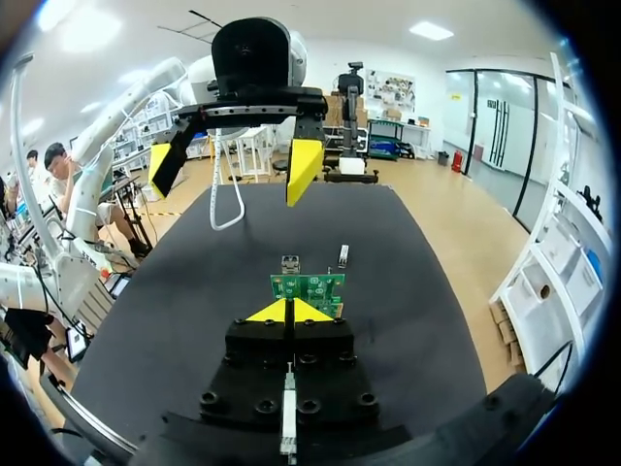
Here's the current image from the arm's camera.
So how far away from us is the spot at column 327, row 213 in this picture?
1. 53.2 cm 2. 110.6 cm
1.
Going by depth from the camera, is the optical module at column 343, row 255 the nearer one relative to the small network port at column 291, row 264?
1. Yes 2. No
2.
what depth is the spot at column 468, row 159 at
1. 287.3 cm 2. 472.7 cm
1.
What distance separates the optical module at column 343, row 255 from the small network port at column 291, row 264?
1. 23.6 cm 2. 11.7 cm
1.
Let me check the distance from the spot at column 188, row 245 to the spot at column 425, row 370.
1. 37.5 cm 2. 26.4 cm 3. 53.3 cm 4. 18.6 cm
3.
